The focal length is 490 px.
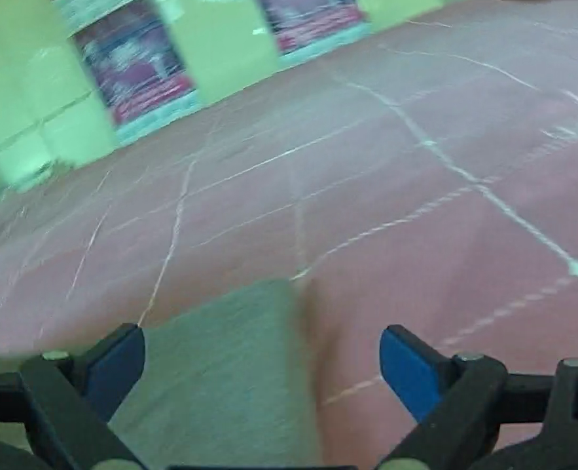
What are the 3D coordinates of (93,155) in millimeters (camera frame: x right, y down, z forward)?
(-864, -350, 2043)

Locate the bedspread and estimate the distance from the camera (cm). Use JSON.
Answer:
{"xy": [503, 166], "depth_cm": 36.6}

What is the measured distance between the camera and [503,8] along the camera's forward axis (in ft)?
3.087

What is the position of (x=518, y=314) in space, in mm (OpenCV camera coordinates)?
(112, 40, 221)

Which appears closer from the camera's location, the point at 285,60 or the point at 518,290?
the point at 518,290

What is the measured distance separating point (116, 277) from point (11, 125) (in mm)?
1832

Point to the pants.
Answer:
(228, 375)

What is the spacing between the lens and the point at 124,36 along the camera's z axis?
72.68 inches

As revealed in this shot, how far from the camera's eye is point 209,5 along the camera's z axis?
1843mm

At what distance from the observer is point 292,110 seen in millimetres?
855

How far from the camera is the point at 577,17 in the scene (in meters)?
0.637

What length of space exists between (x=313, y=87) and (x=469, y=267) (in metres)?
0.755

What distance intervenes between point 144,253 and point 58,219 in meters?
0.485

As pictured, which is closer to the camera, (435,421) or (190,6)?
(435,421)

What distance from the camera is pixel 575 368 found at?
83mm

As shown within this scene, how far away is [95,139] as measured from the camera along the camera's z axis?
2017 millimetres

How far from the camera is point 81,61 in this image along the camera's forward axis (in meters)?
1.864

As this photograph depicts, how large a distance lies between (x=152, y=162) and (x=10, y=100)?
137.3cm

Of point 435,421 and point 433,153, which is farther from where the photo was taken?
point 433,153
